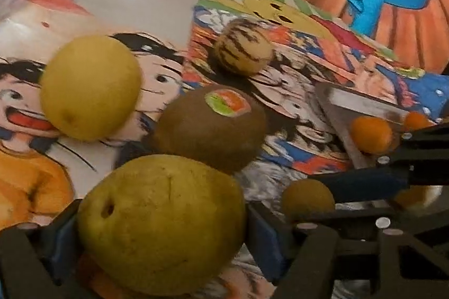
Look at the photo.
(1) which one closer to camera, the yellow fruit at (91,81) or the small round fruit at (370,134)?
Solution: the yellow fruit
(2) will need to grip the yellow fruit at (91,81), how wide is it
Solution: 5 centimeters
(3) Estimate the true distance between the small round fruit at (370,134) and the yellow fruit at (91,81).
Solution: 24 centimeters
